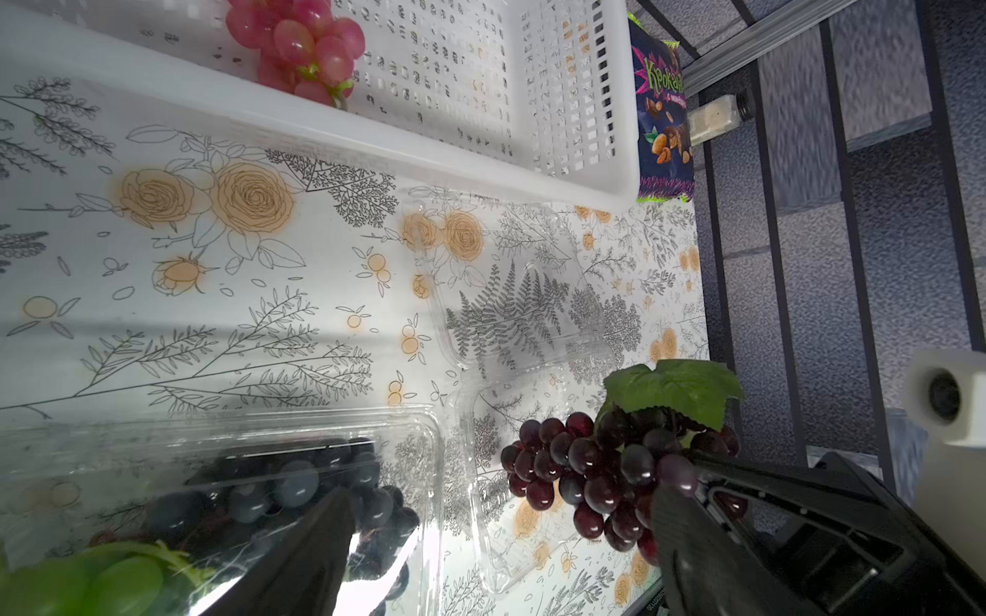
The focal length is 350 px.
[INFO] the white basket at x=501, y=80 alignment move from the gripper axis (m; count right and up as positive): (0.004, 0.119)
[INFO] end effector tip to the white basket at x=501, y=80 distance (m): 0.349
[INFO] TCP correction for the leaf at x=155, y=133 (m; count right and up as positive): (-0.179, 0.082)
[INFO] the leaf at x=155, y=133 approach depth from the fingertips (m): 0.137
